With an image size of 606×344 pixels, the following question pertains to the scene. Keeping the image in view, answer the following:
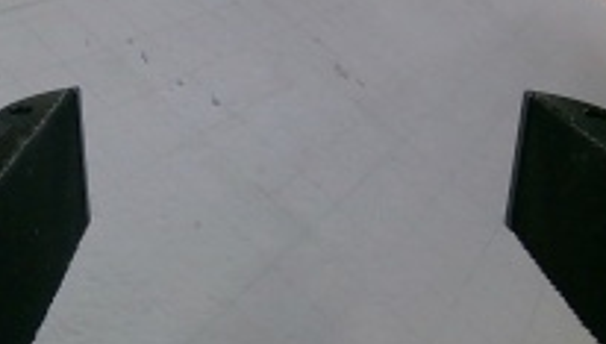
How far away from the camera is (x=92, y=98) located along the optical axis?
201mm

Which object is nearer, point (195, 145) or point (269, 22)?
point (195, 145)

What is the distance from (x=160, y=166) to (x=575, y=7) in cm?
41.6

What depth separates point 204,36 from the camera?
0.252m

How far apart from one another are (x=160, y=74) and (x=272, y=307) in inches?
3.70

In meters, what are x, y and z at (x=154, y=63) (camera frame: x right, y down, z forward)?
(-0.054, -0.040, 0.227)

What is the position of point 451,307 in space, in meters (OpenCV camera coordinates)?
(0.047, 0.043, 0.215)

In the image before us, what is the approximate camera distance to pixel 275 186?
214 mm

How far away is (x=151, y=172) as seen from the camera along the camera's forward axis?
0.633 ft

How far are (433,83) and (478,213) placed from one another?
8.1 cm

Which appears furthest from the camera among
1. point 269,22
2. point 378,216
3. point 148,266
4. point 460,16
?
point 460,16

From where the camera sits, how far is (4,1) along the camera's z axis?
21.2 centimetres

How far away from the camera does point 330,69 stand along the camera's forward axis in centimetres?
28.0

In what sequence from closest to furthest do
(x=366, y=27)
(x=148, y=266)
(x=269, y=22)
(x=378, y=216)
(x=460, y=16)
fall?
(x=148, y=266)
(x=378, y=216)
(x=269, y=22)
(x=366, y=27)
(x=460, y=16)

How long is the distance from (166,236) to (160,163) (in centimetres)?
2.8

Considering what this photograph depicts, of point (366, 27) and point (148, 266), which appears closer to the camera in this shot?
point (148, 266)

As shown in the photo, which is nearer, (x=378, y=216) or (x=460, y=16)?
(x=378, y=216)

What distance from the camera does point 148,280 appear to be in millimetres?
168

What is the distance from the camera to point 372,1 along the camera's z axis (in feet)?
1.133

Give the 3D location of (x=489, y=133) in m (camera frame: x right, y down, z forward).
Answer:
(0.085, -0.018, 0.305)

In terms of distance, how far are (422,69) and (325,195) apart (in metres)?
0.123

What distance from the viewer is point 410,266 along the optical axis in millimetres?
219

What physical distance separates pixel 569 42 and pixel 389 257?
11.51 inches
